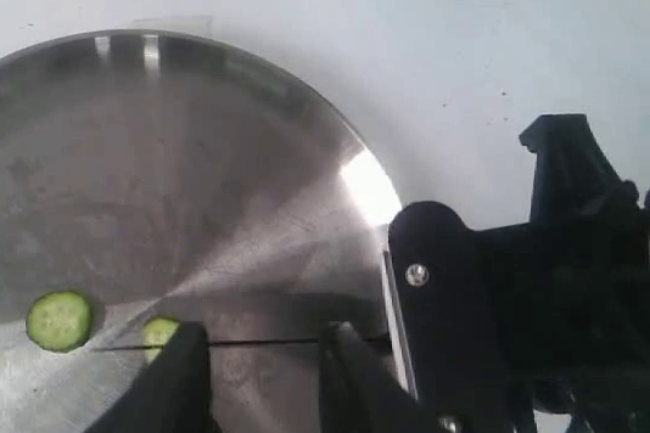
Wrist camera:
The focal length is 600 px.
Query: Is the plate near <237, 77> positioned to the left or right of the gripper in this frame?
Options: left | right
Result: left
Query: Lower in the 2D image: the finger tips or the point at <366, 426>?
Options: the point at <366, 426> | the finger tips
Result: the point at <366, 426>
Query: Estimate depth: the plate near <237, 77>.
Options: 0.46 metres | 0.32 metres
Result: 0.32 metres
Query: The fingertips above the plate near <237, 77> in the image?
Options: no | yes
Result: no
